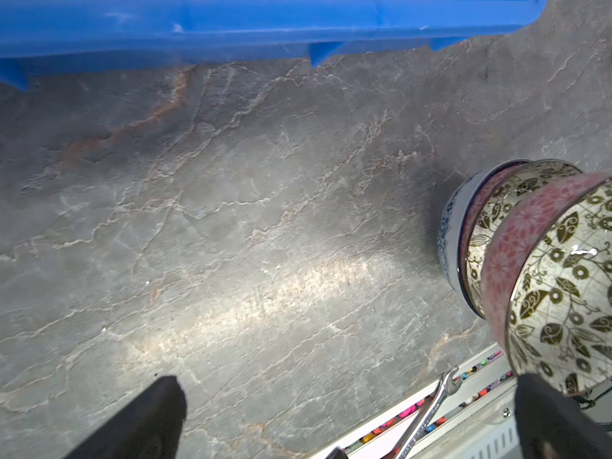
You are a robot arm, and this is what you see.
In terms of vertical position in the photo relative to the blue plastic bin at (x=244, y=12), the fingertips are further down.
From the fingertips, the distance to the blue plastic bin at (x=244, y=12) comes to 12 cm.
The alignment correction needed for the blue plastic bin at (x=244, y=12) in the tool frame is 3 cm left and 9 cm up.
